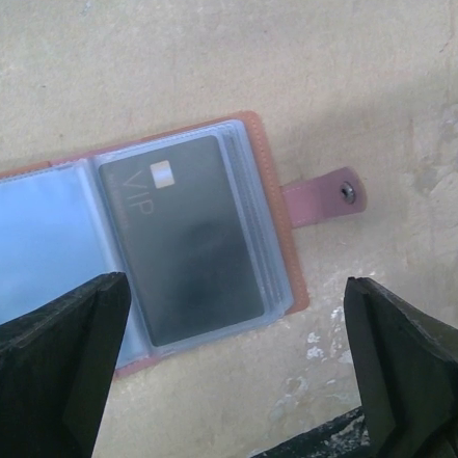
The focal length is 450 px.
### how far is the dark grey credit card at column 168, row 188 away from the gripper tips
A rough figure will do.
7 centimeters

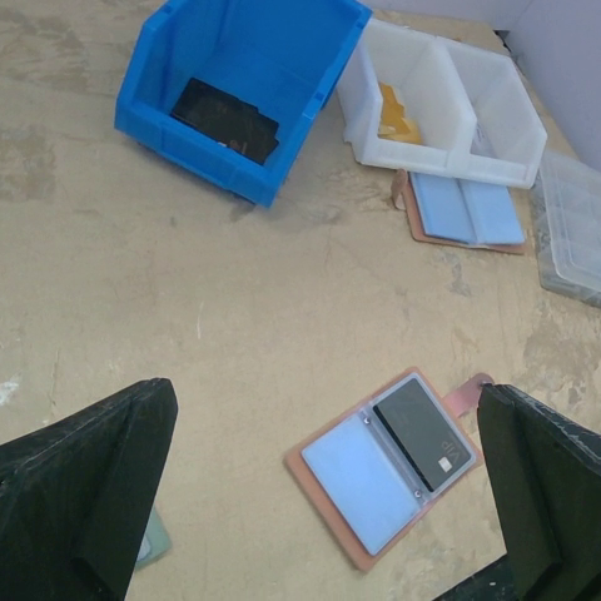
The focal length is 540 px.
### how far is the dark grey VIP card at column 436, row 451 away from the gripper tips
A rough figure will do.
34 centimeters

